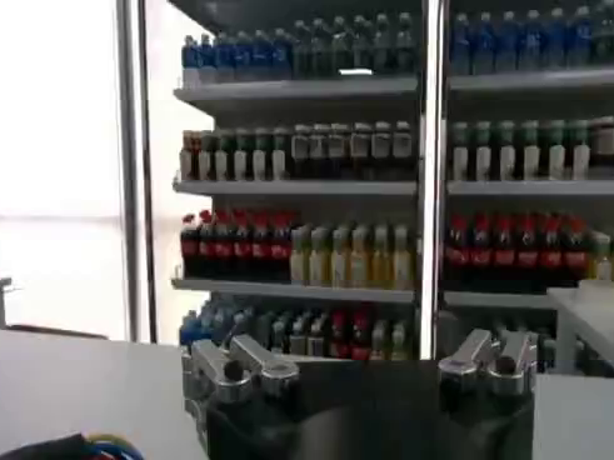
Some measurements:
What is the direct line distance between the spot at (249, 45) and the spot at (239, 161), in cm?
42.6 centimeters

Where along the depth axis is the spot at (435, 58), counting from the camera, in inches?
46.9 inches

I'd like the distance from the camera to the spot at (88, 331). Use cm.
255.6 centimeters

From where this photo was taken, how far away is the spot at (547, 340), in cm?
124.6 centimeters

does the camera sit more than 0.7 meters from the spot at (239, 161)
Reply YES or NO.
YES

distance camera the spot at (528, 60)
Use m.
1.278 meters

